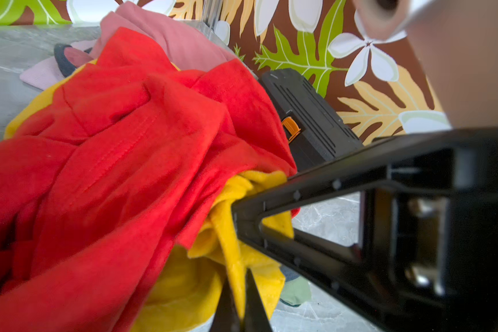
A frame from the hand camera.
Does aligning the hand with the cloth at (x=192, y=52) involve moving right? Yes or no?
No
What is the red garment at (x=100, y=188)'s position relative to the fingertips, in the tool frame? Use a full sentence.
The fingertips need to go 0.076 m to the left, 0.031 m up and 0.032 m forward.
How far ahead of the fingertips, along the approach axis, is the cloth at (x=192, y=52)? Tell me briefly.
Around 0.288 m to go.
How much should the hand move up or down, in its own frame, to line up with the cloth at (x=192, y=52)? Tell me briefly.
Move 0.107 m up.
